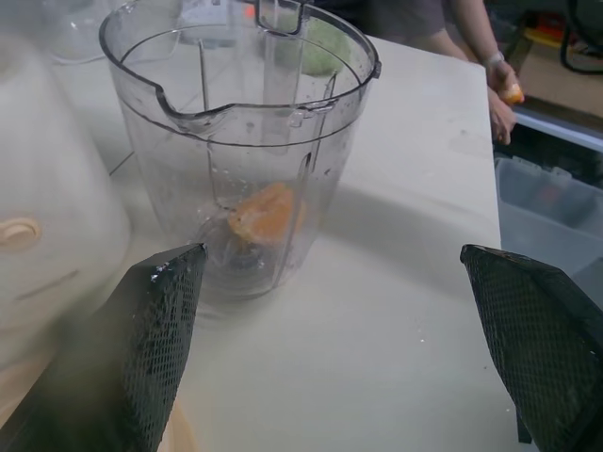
| pixel (x=41, y=311) depth | 24 cm |
| foreground pick, pixel (x=35, y=147) vs pixel (x=223, y=88) | pixel (x=35, y=147) |
| front-most of pixel (x=298, y=217), pixel (x=420, y=24) | pixel (x=298, y=217) |
| less depth (pixel (x=227, y=306) vs pixel (x=474, y=266)) | pixel (x=474, y=266) |
